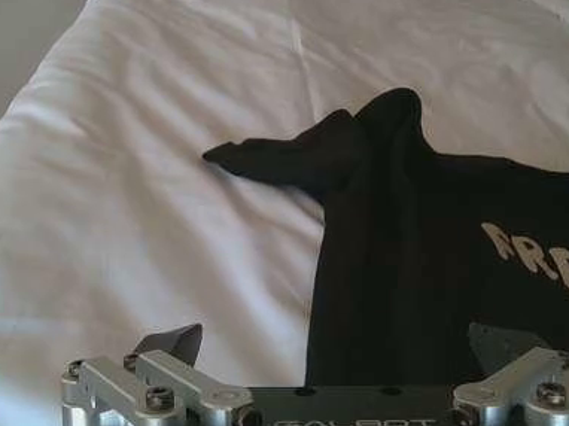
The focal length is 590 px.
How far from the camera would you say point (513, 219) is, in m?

0.545 metres

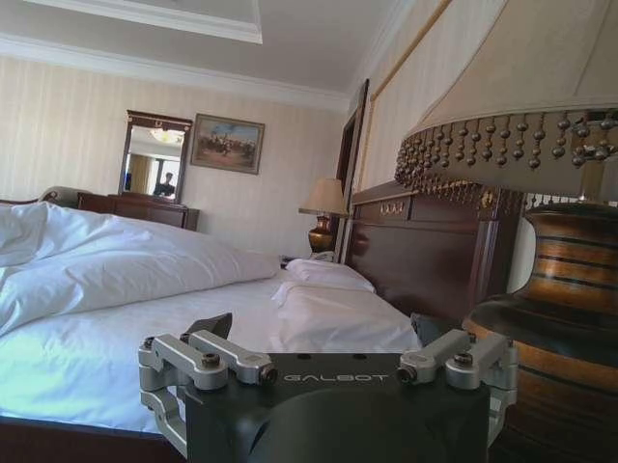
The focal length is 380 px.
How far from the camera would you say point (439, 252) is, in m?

1.235 metres

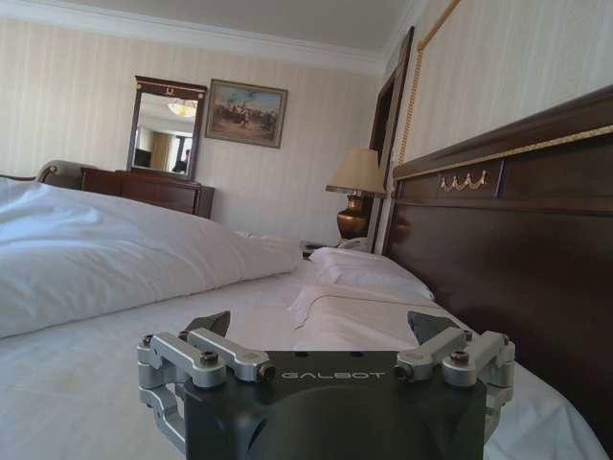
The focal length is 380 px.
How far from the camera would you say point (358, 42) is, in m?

3.604 metres

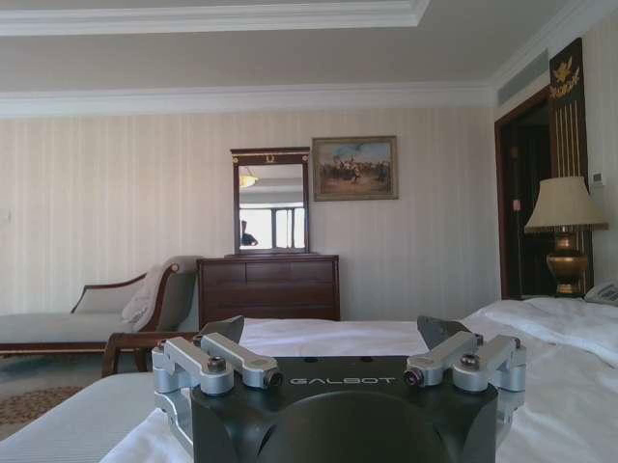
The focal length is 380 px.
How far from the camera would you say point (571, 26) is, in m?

2.514 metres

